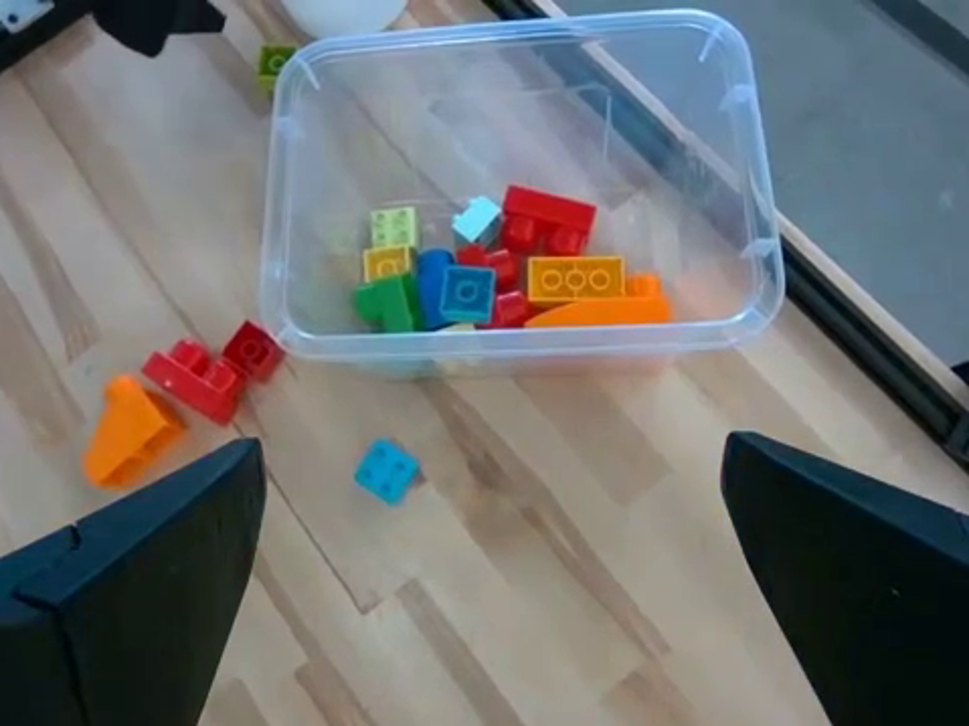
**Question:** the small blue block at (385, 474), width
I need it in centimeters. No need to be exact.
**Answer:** 4

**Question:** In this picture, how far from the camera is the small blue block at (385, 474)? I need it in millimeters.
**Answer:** 431

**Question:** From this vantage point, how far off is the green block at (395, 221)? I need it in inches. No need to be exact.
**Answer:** 19

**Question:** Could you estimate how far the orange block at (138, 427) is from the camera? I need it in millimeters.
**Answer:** 446

